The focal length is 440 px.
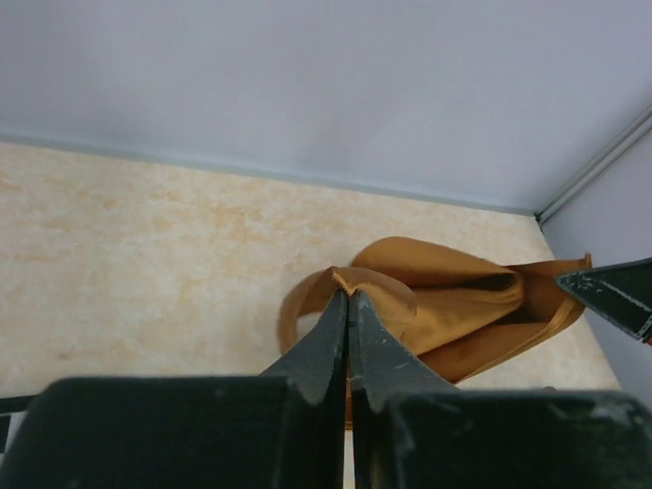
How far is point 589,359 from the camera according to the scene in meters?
0.767

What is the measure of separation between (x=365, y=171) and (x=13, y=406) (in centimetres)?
60.9

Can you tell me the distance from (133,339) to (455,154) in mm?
619

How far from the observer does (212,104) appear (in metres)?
0.659

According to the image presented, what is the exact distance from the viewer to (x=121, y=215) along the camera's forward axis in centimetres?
61.9

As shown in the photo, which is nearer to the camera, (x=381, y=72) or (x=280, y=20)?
(x=280, y=20)

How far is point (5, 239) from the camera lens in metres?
0.545

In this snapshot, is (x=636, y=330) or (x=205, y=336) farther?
(x=205, y=336)

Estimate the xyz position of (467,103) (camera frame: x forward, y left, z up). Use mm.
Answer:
(721, -236, 236)

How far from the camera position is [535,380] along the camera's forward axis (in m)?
0.696

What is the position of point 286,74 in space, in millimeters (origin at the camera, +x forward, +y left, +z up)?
(636, 56, 244)

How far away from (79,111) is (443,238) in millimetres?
624

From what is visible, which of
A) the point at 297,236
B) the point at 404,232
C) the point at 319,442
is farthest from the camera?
the point at 404,232

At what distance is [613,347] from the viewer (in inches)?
31.23

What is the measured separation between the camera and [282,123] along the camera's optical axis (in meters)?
0.703

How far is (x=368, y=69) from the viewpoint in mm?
647

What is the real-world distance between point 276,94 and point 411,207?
33.6 centimetres
